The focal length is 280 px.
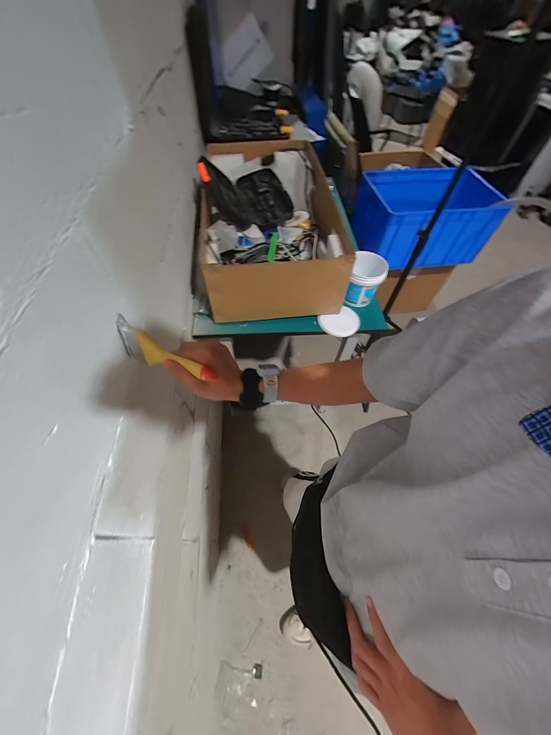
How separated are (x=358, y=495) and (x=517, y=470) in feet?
0.733

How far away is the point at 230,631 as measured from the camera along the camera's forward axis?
1.035 metres

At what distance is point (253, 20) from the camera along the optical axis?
127.8cm

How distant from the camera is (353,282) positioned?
816 mm

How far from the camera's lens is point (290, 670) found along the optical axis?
989mm

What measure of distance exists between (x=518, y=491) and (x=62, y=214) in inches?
19.43

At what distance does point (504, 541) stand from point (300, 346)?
4.751 feet

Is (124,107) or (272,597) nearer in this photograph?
(124,107)

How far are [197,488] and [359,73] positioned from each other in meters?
2.494

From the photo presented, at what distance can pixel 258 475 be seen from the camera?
1296 millimetres

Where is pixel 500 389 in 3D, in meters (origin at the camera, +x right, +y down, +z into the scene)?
(0.169, 0.016, 0.207)

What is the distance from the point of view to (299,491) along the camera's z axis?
65.5 centimetres

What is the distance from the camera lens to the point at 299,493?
648mm

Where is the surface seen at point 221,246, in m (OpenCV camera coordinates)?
(-0.161, -0.358, 0.813)

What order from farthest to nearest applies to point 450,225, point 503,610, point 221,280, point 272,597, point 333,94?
1. point 333,94
2. point 450,225
3. point 272,597
4. point 221,280
5. point 503,610

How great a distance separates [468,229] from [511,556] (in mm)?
1492

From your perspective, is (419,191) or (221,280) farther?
(419,191)

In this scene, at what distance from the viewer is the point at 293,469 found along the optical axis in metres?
1.350

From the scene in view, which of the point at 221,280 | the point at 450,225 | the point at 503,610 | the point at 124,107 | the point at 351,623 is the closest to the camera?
the point at 503,610

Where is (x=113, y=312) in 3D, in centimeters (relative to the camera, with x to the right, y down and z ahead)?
(-23.4, -7.9, 39.8)

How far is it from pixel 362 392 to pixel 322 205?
30.13 inches

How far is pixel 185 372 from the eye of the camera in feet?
1.254
